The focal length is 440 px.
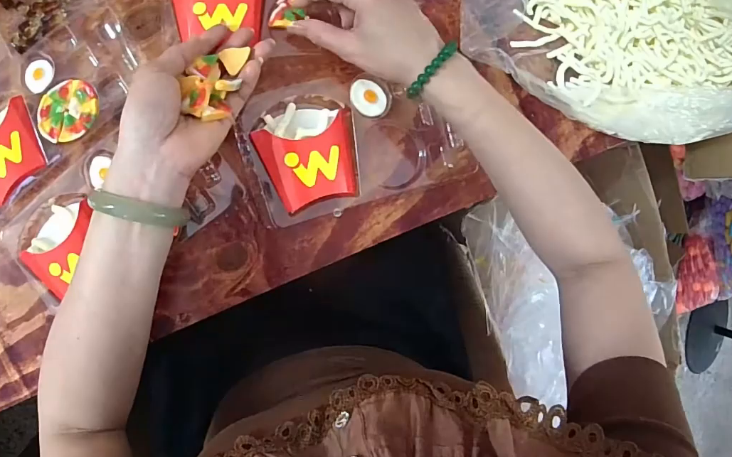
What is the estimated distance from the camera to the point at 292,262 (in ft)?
1.229

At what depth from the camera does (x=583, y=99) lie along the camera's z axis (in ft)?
1.424

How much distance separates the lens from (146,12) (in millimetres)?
328

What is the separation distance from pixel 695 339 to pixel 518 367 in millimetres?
1760

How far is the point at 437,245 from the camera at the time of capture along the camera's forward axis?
0.602 metres

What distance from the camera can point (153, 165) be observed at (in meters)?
0.240

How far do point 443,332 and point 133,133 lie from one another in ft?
1.501

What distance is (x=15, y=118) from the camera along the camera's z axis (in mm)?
273

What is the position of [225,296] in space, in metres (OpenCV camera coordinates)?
(-0.121, 0.057, 0.360)

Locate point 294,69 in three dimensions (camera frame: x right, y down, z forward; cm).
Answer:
(-6.0, -14.2, 36.5)

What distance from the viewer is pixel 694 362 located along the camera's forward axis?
166.3 centimetres

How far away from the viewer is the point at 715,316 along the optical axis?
1.699m

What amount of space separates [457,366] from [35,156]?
21.13 inches

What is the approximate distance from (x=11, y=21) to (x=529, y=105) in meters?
0.533

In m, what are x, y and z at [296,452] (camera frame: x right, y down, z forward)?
(-0.041, 0.135, 0.237)

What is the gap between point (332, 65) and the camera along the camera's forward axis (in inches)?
14.75
